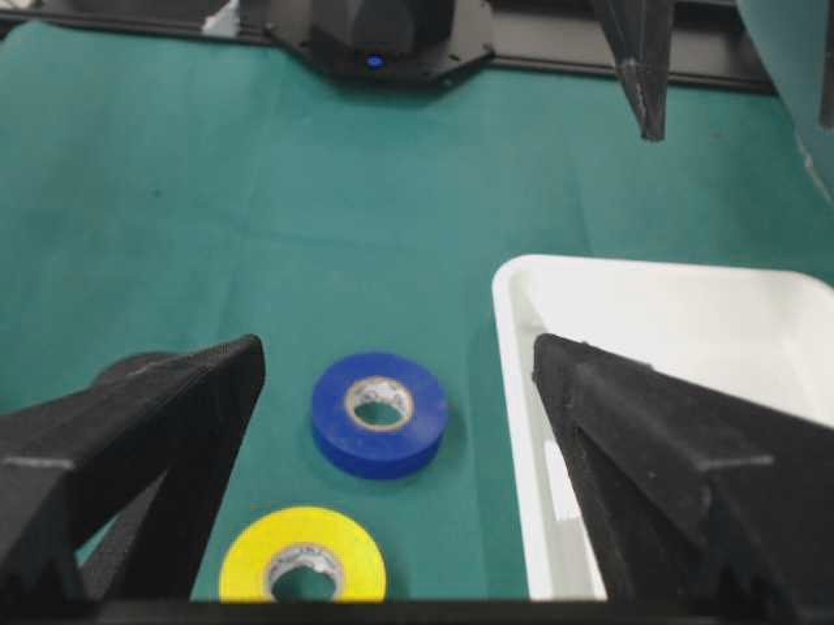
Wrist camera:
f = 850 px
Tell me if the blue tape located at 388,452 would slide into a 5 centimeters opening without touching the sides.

No.

